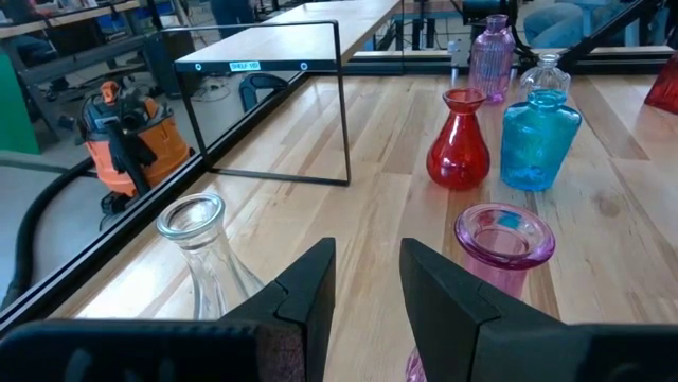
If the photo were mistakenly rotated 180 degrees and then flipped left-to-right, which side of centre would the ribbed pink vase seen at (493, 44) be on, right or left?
Right.
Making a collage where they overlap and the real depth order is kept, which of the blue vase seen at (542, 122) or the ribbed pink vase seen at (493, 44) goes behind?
The ribbed pink vase.
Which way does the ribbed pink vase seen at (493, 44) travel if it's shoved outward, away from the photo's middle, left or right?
Right.
